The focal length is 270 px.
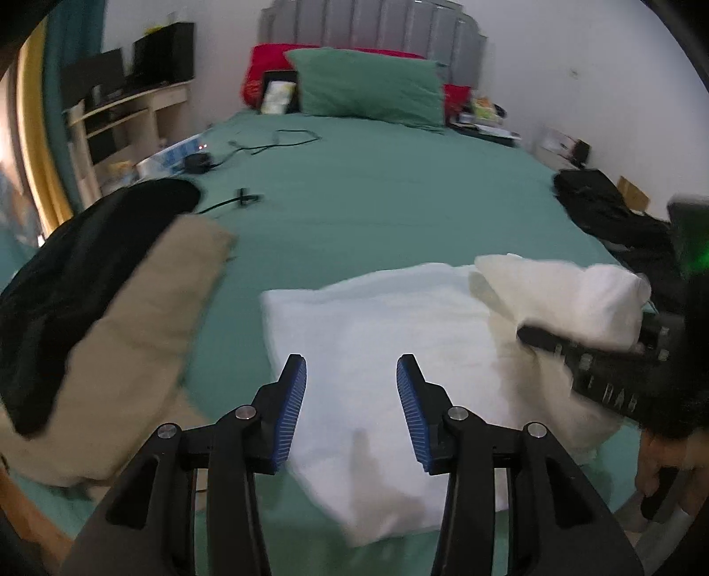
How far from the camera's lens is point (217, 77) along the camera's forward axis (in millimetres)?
1257

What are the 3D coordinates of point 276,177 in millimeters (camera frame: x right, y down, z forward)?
(-146, -215, 485)

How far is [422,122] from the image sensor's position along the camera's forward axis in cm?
99.2

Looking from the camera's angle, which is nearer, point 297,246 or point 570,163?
point 297,246

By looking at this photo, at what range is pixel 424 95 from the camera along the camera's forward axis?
0.922 metres

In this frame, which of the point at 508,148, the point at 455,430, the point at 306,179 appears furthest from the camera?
the point at 508,148

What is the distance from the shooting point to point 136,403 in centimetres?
12.8

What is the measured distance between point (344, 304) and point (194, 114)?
202.7cm

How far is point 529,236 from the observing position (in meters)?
0.421

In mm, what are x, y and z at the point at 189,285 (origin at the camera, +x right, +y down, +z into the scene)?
(-153, -4, 225)

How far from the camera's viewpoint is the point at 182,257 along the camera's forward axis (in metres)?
0.228

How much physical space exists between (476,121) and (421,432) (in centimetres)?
151.0

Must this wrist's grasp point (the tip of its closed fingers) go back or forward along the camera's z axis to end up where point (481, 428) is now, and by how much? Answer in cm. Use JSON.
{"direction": "back", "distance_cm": 6.5}

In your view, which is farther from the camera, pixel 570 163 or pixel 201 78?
pixel 570 163

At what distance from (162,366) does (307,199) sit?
1.102 ft

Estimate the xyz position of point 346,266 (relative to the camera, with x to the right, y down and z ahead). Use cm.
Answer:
(-0.6, -2.6, 31.3)

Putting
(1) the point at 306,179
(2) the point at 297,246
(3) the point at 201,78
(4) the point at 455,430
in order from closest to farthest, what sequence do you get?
(4) the point at 455,430, (2) the point at 297,246, (1) the point at 306,179, (3) the point at 201,78

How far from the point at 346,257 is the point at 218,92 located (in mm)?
1879

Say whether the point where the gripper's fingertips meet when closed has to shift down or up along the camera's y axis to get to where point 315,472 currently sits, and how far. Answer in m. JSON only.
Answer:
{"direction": "down", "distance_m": 0.084}

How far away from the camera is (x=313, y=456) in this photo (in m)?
0.155

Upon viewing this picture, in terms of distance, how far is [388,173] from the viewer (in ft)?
1.755

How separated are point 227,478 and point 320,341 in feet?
0.597

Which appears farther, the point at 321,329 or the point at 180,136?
the point at 180,136

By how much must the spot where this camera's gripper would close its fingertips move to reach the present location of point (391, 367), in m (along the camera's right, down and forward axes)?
(0.034, 0.030, 0.089)

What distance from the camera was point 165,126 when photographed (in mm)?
1275

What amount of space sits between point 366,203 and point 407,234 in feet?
0.333

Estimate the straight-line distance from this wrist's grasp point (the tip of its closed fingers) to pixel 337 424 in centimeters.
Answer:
7.8
